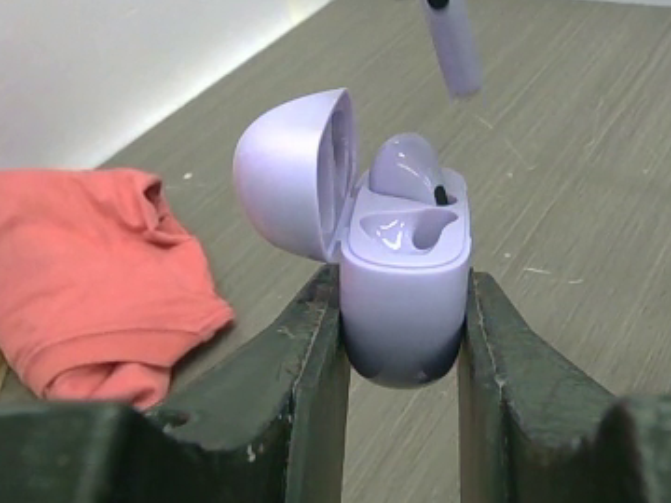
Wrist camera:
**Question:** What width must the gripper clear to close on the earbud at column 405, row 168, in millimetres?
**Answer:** Looks like 12 millimetres.

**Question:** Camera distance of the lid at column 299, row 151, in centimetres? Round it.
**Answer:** Around 11 centimetres.

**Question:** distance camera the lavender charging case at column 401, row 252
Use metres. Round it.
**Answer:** Estimated at 0.11 metres.

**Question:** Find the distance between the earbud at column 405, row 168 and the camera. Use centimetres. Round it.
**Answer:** 13 centimetres or so.

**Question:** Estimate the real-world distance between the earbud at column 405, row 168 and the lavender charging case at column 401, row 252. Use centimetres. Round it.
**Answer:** Straight line: 2 centimetres.

